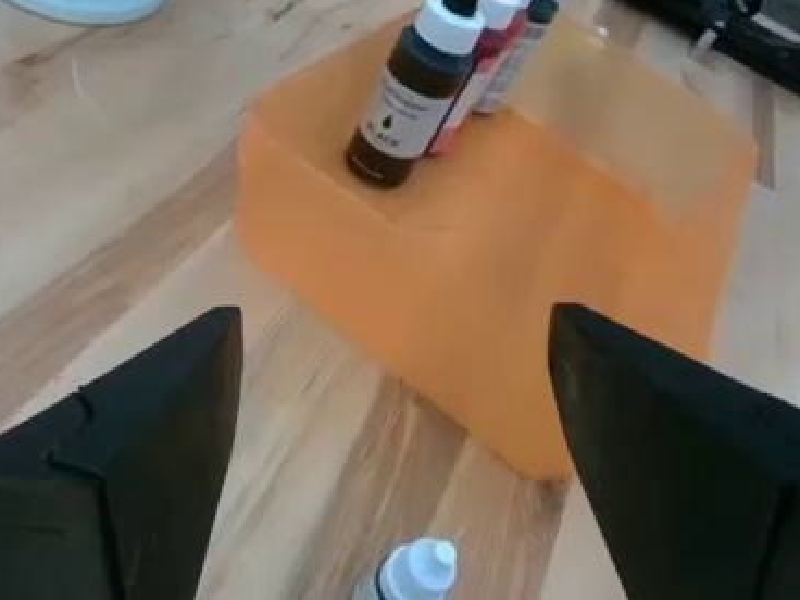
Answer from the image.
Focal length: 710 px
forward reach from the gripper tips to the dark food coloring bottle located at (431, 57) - 8.7in.
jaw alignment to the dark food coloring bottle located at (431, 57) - Right: 1.2in / up: 0.6in.
